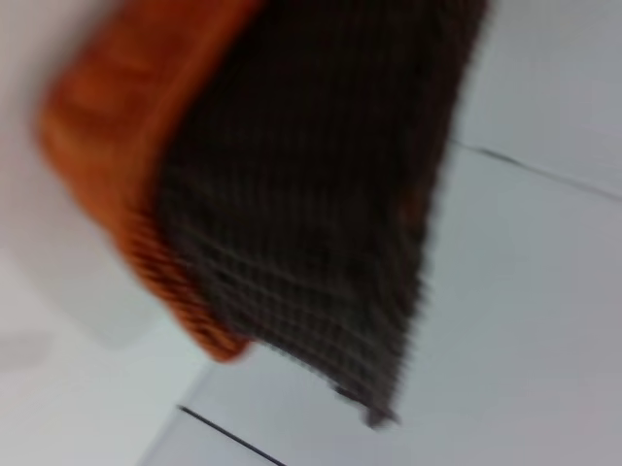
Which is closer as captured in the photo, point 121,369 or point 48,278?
point 48,278

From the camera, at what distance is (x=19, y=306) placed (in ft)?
0.961

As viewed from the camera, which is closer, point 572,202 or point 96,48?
point 96,48

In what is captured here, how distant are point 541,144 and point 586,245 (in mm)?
125

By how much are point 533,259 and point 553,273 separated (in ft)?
0.075

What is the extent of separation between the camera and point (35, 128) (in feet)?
0.835

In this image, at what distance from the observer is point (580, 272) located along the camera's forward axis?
57.7cm

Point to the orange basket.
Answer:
(118, 175)

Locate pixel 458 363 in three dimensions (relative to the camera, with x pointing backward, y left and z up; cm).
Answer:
(-52.9, -12.6, -11.6)

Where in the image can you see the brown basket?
(321, 194)

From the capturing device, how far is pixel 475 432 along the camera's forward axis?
496mm

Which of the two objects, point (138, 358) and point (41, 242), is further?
point (138, 358)

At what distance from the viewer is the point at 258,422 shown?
0.508 meters

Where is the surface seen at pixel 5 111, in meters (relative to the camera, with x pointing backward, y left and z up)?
(-0.242, 0.127, 0.050)

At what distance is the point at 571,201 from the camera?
2.079 feet

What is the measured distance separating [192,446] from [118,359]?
14.8 centimetres

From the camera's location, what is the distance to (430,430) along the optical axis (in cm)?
49.8

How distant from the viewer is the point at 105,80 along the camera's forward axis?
0.205 meters

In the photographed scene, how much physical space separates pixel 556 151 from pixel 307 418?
15.46 inches
